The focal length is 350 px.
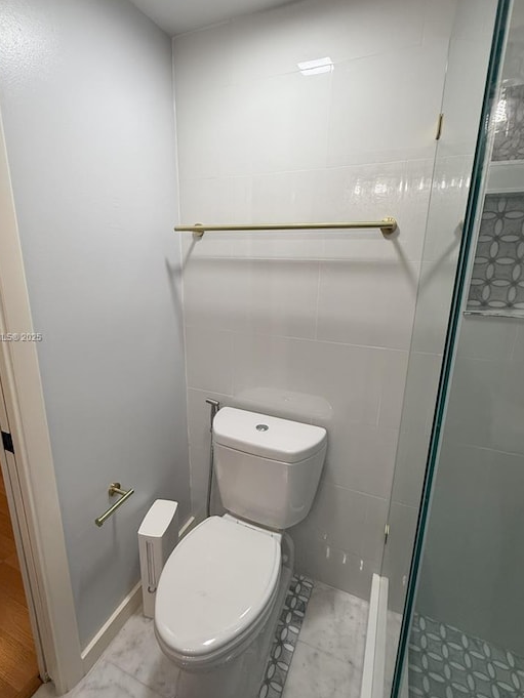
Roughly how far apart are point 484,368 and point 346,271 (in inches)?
21.2

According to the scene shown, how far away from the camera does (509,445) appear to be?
1198 millimetres

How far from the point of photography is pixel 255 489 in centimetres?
137

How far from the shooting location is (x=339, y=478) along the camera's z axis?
146 cm

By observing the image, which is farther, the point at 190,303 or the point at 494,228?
the point at 190,303

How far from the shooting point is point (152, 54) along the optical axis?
1.19m

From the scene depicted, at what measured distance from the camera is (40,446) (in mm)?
943

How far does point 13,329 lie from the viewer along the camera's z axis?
0.83 metres

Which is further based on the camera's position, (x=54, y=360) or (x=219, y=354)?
(x=219, y=354)

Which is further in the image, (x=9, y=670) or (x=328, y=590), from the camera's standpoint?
(x=328, y=590)

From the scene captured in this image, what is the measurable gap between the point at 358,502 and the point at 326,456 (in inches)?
8.8

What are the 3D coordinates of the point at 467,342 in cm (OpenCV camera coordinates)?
(65, -2, 116)

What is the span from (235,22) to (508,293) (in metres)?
1.30

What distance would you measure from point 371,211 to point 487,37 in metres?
0.63

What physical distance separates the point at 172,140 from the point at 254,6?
1.68 ft

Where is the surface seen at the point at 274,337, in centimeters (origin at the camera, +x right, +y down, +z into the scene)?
(4, -5, 142)

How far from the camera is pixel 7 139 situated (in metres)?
0.77

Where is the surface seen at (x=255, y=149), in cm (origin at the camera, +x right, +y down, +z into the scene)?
(-3, -75, 127)

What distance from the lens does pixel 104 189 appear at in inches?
41.7

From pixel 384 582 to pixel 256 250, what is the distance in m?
1.35

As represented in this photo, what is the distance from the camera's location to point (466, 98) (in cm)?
70

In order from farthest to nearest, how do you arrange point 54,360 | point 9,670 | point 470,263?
point 9,670, point 54,360, point 470,263

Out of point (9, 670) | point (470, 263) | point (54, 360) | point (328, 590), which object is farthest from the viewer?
point (328, 590)
